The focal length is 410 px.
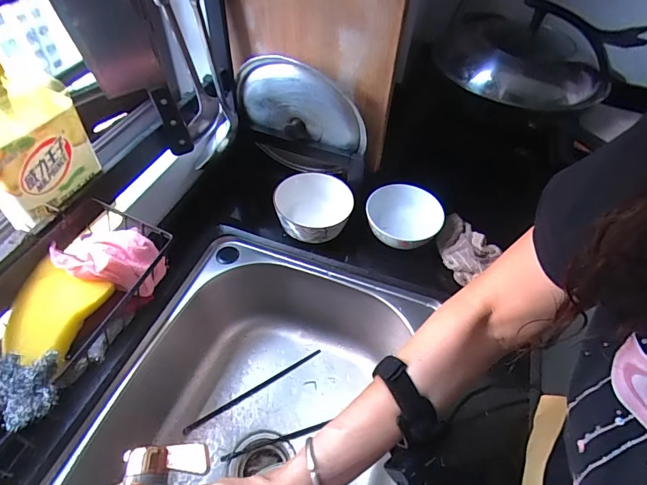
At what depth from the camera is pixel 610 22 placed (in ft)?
2.99

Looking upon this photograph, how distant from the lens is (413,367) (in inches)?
13.72

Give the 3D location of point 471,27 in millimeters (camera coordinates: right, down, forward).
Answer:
(322, -467, 880)

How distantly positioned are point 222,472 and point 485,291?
54.3cm

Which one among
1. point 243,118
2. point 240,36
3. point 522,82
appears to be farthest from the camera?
point 522,82

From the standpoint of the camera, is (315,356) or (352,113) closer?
(352,113)

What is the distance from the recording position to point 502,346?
0.36 meters

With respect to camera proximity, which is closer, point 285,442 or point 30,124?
point 30,124

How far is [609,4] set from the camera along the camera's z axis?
2.897 feet

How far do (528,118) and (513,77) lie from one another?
9.0 cm

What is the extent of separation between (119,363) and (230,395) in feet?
0.78

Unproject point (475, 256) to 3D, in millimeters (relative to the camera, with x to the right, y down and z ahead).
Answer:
(238, 22, 636)

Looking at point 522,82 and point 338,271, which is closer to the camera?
point 338,271

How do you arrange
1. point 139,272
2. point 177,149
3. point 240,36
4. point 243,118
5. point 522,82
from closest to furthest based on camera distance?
point 139,272 < point 177,149 < point 240,36 < point 243,118 < point 522,82

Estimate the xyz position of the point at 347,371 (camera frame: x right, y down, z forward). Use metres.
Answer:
(0.044, 0.240, 0.755)

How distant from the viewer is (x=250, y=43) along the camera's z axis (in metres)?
0.61

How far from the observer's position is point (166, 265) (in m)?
0.44

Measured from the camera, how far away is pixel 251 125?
664 millimetres

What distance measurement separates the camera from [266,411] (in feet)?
2.32

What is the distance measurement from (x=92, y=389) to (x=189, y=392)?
0.21m

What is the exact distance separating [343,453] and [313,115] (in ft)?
1.55

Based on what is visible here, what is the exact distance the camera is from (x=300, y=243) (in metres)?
0.67

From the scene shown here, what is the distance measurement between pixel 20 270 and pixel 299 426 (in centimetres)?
49.0
